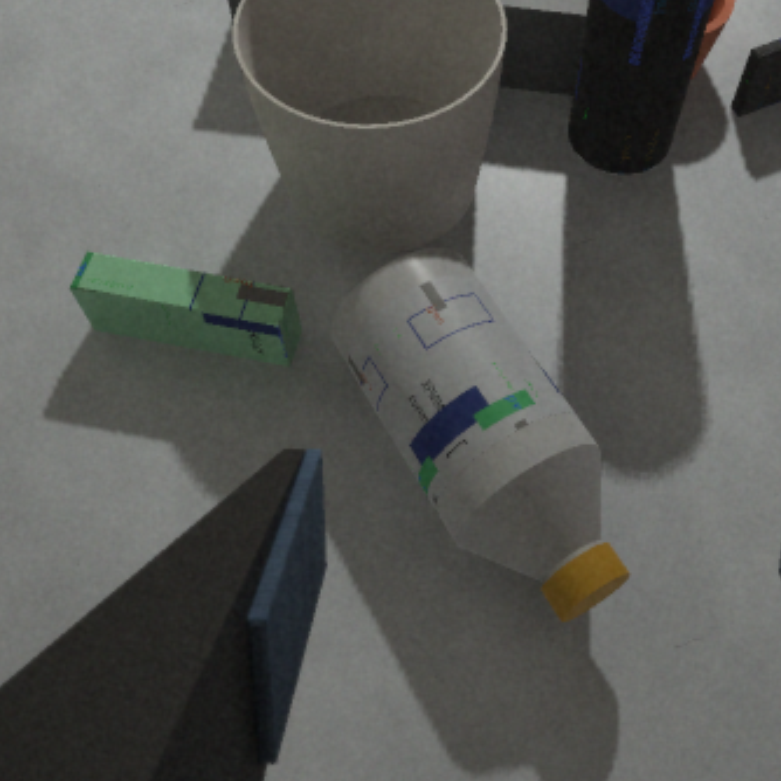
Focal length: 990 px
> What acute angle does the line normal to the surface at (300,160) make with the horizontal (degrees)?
6 deg
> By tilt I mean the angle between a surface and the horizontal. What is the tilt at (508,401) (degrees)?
9 deg
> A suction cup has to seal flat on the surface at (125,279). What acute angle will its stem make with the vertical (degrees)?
0 deg
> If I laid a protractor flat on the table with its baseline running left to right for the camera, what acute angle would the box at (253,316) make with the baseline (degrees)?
13 deg
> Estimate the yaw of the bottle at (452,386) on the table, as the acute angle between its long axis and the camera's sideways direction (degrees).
61 deg
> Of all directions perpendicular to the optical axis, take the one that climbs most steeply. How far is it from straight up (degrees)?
64 deg
